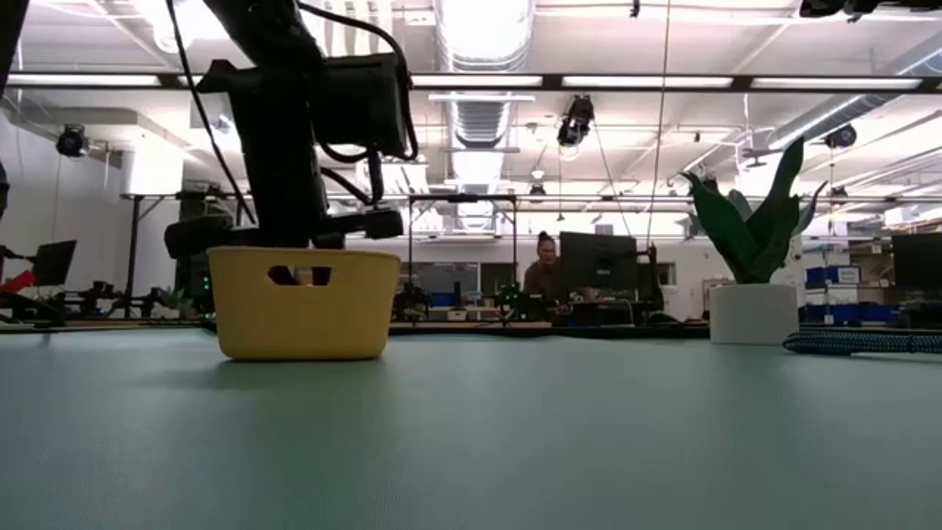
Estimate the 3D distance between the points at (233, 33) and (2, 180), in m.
0.243
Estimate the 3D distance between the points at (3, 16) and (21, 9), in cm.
1.8
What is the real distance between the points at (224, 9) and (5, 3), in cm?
20.3
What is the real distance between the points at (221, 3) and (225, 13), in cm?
0.9
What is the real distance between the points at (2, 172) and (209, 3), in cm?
23.2
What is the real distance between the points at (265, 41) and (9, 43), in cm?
23.8
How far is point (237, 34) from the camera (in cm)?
35.7
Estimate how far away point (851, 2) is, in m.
0.354
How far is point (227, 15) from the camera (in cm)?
35.9
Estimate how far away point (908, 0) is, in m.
0.306
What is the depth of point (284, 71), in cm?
39.7
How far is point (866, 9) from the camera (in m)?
0.380
